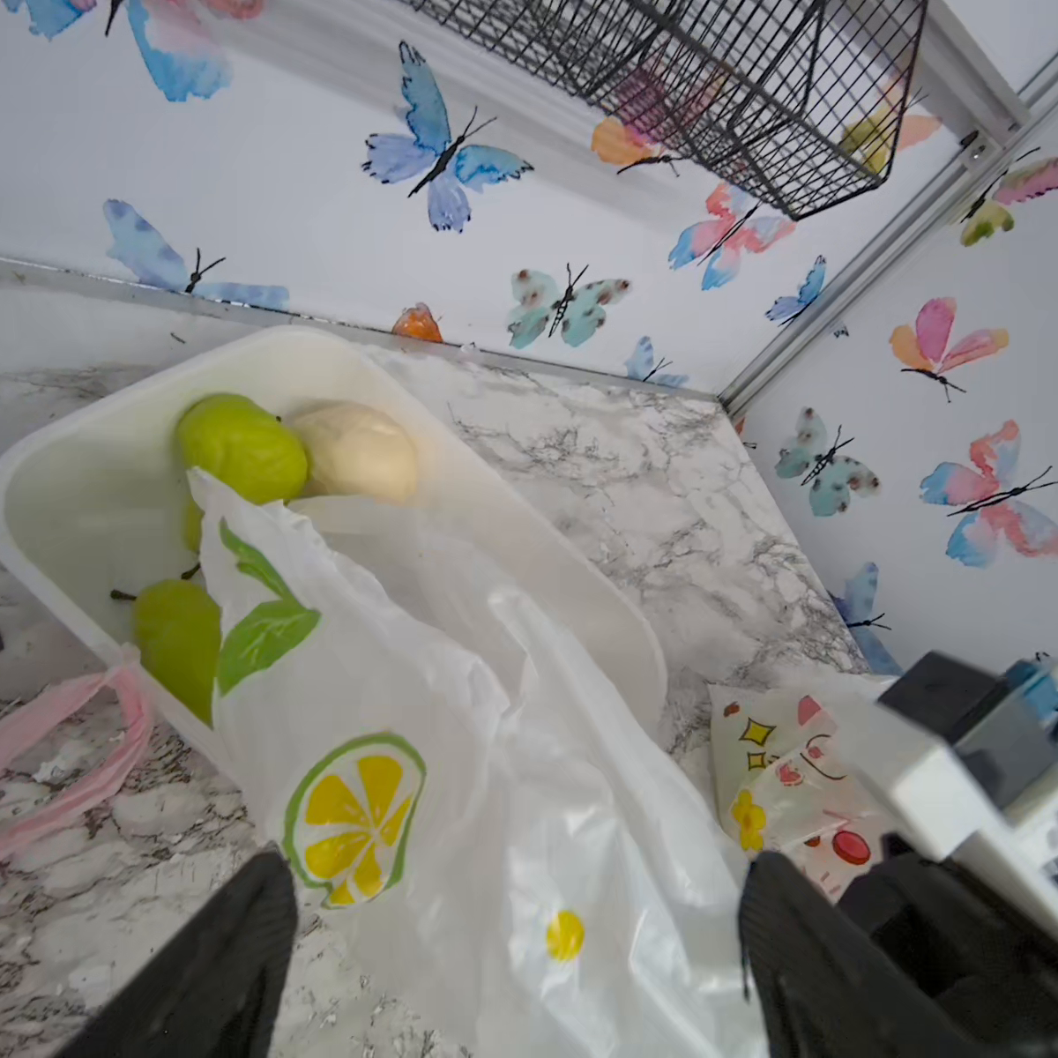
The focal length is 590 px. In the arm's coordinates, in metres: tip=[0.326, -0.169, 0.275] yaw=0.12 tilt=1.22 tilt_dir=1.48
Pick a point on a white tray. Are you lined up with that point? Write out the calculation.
White tray: pixel (86, 487)
Going straight down, the gripper lands at: (228, 997)
Offset right in the image: about -0.140 m
Offset up in the image: about 0.211 m
Image right, in the arm's axes = (cos(yaw), sin(yaw)) = (cos(0.12), sin(0.12)) = (0.993, 0.120)
Image up, in the arm's axes = (-sin(yaw), cos(yaw)) = (-0.120, 0.993)
Move = offset right * image right + offset up * image up = -0.140 * (0.993, 0.120) + 0.211 * (-0.120, 0.993) = (-0.164, 0.193) m
Target = tip + move = (0.326, -0.169) + (-0.164, 0.193) = (0.162, 0.024) m
Length of the move = sqrt((-0.164)^2 + 0.193^2) = 0.253 m
Lined up (within 0.02 m)? 0.253 >= 0.02, so no
